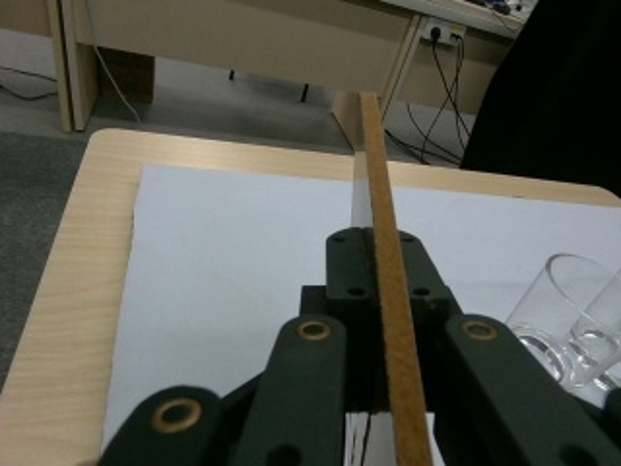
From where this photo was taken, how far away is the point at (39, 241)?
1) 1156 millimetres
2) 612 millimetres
1
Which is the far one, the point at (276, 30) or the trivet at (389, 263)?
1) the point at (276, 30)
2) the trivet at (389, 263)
1
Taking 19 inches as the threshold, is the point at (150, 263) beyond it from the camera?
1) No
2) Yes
1
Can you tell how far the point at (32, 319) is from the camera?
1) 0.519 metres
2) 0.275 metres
2
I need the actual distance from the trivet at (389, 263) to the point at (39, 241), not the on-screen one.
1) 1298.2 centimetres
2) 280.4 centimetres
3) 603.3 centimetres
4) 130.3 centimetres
4
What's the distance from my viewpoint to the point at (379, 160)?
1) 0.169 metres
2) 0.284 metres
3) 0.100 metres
3
